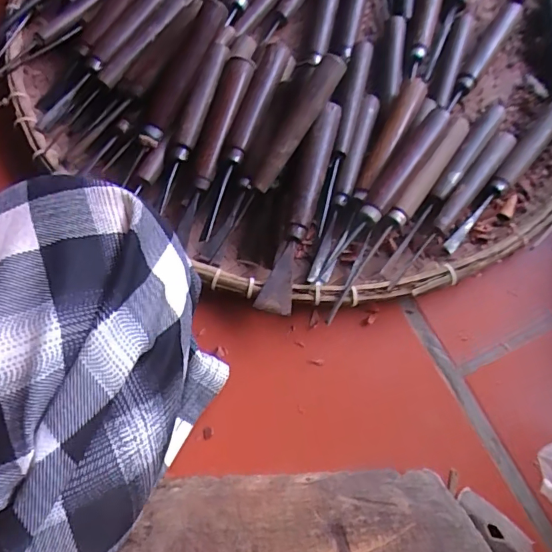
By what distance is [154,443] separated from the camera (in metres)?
0.250

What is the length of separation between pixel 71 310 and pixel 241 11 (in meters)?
0.338

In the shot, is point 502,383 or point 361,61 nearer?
point 502,383

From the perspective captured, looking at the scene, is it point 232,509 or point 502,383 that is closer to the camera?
point 232,509

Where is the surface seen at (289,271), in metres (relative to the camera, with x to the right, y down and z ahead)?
(0.010, -0.003, 0.350)

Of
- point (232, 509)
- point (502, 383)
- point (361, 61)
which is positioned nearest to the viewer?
point (232, 509)

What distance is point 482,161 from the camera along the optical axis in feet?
1.273

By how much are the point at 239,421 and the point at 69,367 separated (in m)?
0.157

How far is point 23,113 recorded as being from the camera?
0.387 metres

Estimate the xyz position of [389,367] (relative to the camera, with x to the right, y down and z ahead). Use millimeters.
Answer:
(85, 68, 358)

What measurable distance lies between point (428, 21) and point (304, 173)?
206 mm

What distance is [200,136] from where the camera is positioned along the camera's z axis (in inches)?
15.04

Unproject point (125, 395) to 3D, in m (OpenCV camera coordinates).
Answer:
(-0.075, 0.060, 0.239)

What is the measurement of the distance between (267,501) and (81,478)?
11.5 centimetres

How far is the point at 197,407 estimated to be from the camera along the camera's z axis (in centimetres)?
33.3

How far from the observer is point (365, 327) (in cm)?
36.6

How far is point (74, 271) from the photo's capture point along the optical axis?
0.228 meters

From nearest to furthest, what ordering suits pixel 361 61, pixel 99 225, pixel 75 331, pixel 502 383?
pixel 75 331 < pixel 99 225 < pixel 502 383 < pixel 361 61

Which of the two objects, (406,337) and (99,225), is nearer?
(99,225)

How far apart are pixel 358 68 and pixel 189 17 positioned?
0.150m

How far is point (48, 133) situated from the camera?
391 mm

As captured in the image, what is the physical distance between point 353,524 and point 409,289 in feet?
0.538

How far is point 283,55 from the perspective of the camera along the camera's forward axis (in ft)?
1.293
